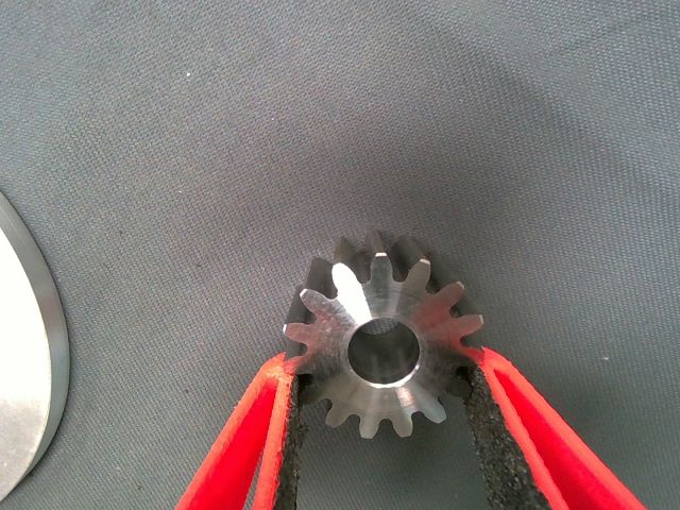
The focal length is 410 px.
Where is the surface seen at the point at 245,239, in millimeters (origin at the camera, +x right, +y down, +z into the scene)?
(-24, -6, 102)

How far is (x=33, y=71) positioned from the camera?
0.091m

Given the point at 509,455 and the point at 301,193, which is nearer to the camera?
the point at 509,455

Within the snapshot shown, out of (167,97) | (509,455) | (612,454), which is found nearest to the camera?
(509,455)

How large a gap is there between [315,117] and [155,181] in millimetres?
41

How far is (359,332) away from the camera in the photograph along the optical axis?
96 mm

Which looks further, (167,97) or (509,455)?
(167,97)

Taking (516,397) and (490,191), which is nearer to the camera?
(516,397)

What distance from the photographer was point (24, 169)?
97 millimetres

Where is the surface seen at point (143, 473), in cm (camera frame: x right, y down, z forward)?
(-5.9, 6.3, 12.0)

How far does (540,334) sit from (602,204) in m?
0.037

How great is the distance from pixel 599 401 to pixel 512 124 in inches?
3.20

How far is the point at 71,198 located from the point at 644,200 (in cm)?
14.1

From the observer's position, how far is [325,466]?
0.120 m

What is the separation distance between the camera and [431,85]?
0.093 m

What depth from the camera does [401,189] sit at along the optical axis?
0.099 m

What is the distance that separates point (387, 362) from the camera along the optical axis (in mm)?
89

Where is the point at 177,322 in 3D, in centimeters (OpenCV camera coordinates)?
(-4.3, 1.6, 10.7)

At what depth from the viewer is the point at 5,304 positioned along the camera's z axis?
9.8cm

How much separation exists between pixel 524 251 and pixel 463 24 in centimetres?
5.5

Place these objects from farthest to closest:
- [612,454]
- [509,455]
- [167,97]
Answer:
[612,454] > [167,97] > [509,455]

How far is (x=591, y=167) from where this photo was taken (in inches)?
3.85

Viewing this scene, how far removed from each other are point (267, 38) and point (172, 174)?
3.8 cm
